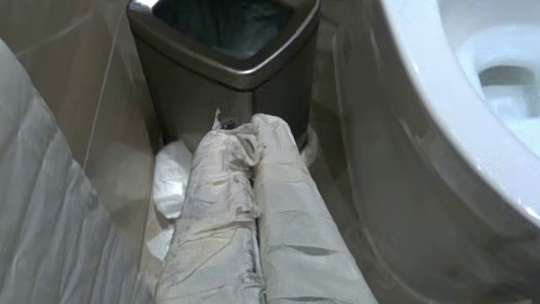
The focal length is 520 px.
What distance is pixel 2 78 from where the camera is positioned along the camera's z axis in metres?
0.217

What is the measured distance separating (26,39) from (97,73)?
18.4 centimetres

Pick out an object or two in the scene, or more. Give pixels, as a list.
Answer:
- square steel-rimmed black bin (222, 40)

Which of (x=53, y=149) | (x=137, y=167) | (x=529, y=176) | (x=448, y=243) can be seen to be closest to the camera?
(x=53, y=149)

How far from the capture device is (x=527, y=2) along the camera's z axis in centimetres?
63.5

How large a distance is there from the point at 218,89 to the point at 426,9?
0.256 meters

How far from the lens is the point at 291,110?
0.754m

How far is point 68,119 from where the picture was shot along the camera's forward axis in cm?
51.2

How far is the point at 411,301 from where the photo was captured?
29.44 inches

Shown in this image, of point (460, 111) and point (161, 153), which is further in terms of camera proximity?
point (161, 153)

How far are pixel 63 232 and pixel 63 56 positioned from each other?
0.272 meters

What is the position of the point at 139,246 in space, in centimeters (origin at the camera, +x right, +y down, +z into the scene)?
(-20.3, 14.5, 77.8)

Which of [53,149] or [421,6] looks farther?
[421,6]

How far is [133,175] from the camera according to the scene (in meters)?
0.754

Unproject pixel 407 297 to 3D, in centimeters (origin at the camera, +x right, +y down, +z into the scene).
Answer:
(18.3, 20.1, 74.6)

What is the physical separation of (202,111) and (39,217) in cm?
46.7

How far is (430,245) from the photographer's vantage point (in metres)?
0.617

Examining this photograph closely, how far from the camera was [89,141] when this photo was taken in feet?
1.878
